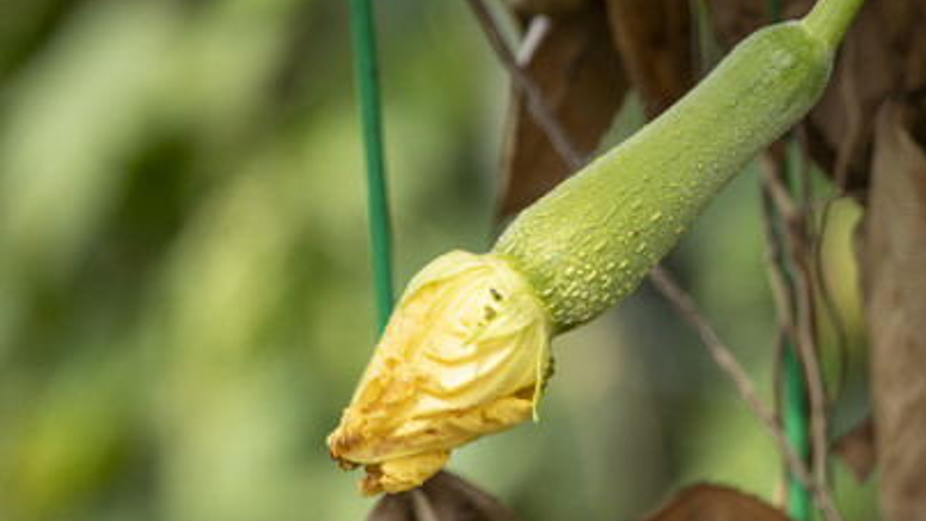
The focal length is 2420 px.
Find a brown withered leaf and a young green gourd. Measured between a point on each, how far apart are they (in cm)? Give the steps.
Brown withered leaf: pixel (568, 97), depth ≈ 79.3 cm
Young green gourd: pixel (662, 175), depth ≈ 54.7 cm
Difference across the image ≈ 4.0 cm
Depth difference = 79.3 - 54.7 = 24.6 cm
Total distance = √(difference across the image² + depth difference²) = √(4.0² + 24.6²) = 24.9 cm
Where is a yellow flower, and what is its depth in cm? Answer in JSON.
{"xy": [446, 370], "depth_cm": 53.6}
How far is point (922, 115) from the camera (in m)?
0.76
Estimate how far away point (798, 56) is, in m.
0.56
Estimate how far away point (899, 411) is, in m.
0.69
